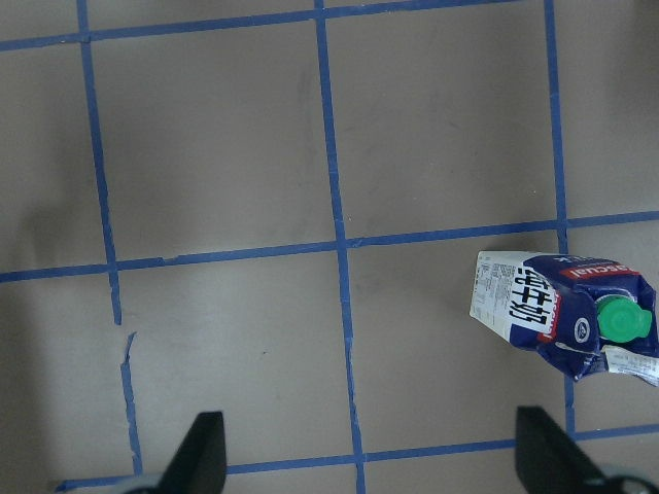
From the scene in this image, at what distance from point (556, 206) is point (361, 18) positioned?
0.28 m

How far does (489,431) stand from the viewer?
530 mm

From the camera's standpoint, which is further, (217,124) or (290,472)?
(290,472)

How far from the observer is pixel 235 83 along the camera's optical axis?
1.614ft

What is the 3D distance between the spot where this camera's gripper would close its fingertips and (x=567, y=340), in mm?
249

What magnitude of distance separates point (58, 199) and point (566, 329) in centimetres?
49.5

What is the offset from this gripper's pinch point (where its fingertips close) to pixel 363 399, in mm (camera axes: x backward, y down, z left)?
(-364, 110, -24)

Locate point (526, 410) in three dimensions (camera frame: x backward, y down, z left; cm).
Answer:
(-13.9, 4.8, -5.7)

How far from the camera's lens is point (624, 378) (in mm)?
526

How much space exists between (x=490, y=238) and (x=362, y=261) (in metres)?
0.14

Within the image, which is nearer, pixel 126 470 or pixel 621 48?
pixel 621 48

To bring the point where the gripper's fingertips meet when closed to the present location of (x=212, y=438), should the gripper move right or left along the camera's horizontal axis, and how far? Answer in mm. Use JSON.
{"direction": "left", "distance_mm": 44}

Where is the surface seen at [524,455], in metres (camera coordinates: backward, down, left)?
(-0.139, 0.060, -0.056)

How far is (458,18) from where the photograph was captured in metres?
0.49

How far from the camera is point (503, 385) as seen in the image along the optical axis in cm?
52.5

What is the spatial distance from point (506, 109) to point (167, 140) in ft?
1.16

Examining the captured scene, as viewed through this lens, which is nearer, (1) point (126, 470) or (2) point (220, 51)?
(2) point (220, 51)

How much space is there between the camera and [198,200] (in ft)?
1.65

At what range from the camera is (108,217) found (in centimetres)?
50.3

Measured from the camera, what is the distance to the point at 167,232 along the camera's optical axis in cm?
50.5

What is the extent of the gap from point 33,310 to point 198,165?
23.7cm

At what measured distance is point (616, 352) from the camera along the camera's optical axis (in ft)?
1.07

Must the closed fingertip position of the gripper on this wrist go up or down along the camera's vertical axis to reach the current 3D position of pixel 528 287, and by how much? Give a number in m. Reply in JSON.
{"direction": "up", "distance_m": 0.024}

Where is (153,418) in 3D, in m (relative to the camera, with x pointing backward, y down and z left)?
(-0.524, 0.188, 0.195)

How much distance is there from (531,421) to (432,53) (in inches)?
17.26
